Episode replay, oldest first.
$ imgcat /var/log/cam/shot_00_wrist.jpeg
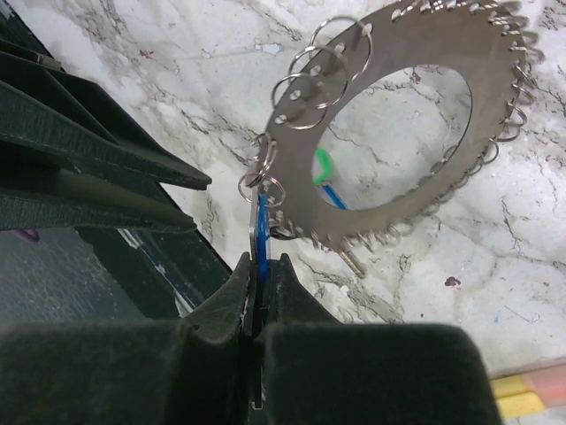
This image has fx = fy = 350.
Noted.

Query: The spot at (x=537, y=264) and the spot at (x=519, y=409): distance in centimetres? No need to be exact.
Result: about 10 centimeters
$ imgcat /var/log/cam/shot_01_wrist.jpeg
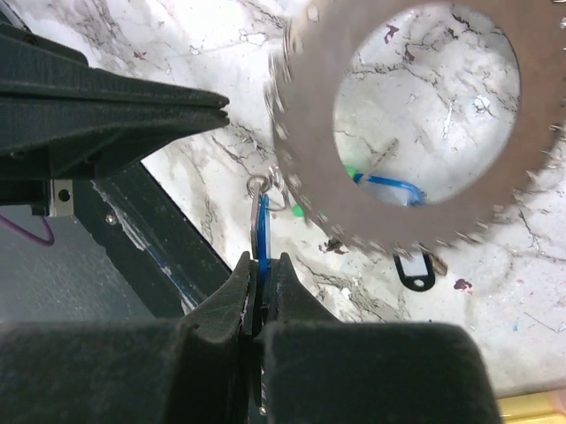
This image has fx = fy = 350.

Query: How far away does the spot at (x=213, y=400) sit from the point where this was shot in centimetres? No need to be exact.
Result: about 5 centimeters
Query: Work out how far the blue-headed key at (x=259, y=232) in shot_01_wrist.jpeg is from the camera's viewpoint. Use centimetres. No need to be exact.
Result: about 13 centimeters
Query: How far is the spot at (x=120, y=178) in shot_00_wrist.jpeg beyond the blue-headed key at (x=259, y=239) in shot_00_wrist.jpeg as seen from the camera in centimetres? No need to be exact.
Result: about 18 centimeters
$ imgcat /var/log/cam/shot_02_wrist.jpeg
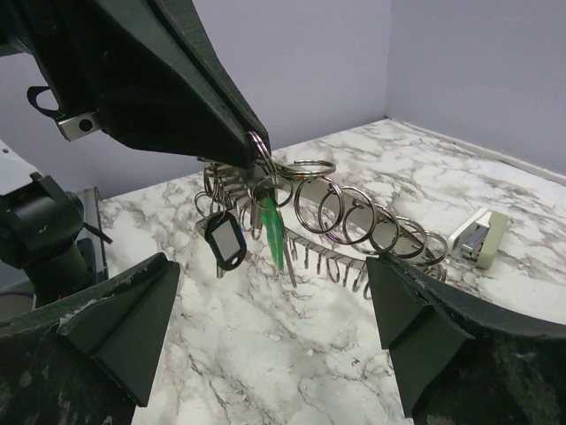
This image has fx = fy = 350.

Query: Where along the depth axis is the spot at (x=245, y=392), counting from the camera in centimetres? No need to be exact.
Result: about 32 centimeters
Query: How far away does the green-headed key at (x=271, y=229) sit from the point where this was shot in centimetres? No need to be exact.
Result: about 15 centimeters
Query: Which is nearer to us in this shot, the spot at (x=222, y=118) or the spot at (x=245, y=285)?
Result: the spot at (x=222, y=118)
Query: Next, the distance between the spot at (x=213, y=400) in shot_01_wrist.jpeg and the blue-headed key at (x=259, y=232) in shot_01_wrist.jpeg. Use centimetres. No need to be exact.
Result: about 8 centimeters
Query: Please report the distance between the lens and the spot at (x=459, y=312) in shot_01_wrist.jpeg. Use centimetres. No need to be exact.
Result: about 21 centimeters
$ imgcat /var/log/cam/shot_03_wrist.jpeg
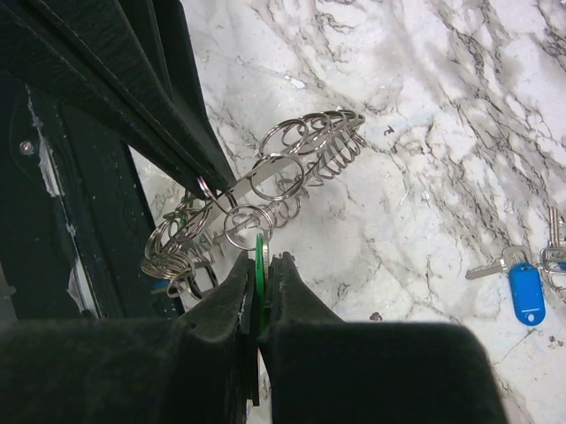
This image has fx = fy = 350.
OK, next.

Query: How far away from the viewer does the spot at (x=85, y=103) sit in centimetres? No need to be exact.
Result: about 9 centimeters
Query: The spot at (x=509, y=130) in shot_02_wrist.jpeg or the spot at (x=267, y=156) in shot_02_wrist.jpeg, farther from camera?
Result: the spot at (x=509, y=130) in shot_02_wrist.jpeg
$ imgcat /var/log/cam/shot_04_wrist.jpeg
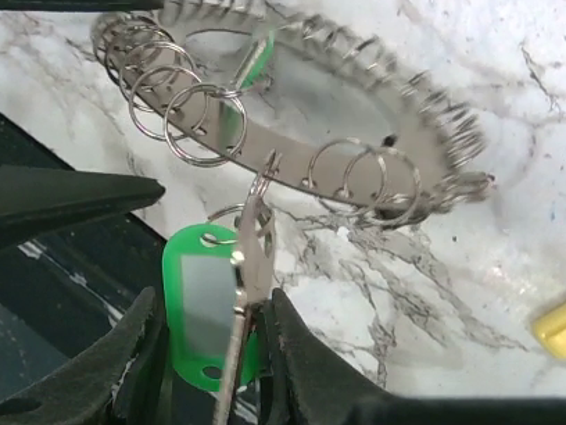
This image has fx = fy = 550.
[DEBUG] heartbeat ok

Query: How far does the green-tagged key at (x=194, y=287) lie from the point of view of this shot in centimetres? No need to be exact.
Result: about 12 centimeters
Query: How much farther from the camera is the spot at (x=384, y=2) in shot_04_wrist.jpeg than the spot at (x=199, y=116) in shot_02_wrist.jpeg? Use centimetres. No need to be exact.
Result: 13 centimeters
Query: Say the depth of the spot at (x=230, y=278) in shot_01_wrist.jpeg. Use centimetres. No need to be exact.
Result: about 11 centimeters
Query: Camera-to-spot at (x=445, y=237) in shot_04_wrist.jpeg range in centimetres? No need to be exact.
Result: about 29 centimeters
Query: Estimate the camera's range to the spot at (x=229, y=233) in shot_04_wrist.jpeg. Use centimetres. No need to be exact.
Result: about 12 centimeters
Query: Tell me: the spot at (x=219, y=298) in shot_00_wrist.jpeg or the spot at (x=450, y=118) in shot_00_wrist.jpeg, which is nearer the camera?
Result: the spot at (x=219, y=298) in shot_00_wrist.jpeg
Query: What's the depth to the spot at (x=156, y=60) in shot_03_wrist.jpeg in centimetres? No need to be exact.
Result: about 11 centimeters
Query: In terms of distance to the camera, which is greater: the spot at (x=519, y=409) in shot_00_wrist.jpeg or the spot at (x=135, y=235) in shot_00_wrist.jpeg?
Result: the spot at (x=135, y=235) in shot_00_wrist.jpeg
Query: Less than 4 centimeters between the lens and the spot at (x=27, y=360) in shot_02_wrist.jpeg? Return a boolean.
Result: false
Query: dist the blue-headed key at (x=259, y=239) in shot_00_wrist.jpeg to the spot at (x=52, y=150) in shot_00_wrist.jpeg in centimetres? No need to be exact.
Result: about 8 centimeters
